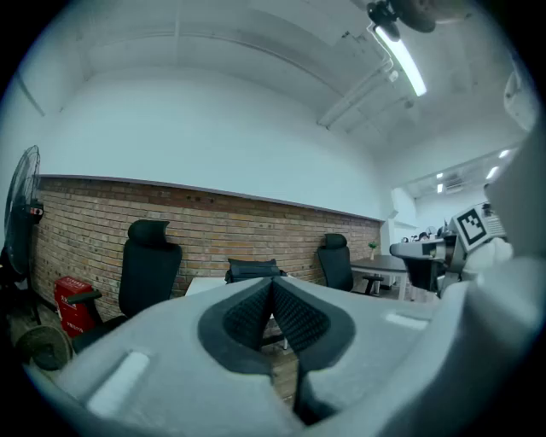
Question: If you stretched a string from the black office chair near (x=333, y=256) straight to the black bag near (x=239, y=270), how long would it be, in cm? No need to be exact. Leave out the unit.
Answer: 108

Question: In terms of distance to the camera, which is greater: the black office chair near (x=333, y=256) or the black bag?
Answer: black office chair

